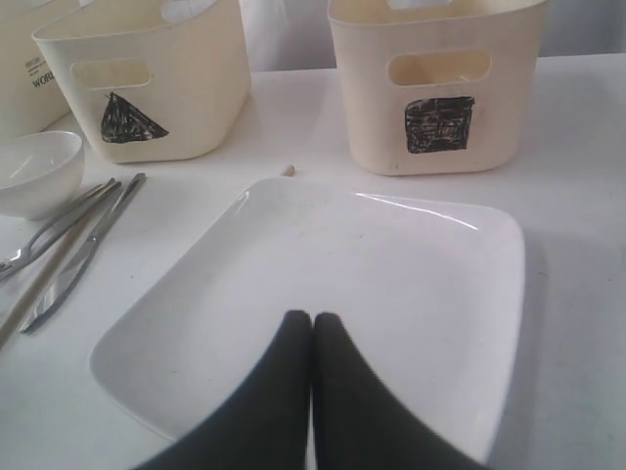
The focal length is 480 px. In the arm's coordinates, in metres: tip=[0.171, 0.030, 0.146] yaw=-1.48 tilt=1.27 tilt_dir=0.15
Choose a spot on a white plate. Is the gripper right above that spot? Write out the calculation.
White plate: at (323, 285)
Going straight down, the gripper lands: below the image
Gap right in the image: about -0.016 m
Gap up in the image: about 0.165 m
Image right, in the arm's axes = (cos(yaw), sin(yaw)) = (cos(-1.48), sin(-1.48)) = (0.091, -0.996)
Image up, in the arm's axes = (-sin(yaw), cos(yaw)) = (0.996, 0.091)
Move = gap right * image right + gap up * image up = -0.016 * (0.091, -0.996) + 0.165 * (0.996, 0.091) = (0.163, 0.031) m
Target = tip + move = (0.171, 0.030) + (0.163, 0.031) = (0.334, 0.061) m
Distance to move = sqrt(0.163^2 + 0.031^2) = 0.166 m
Lined up (within 0.02 m)? 0.166 >= 0.02, so no
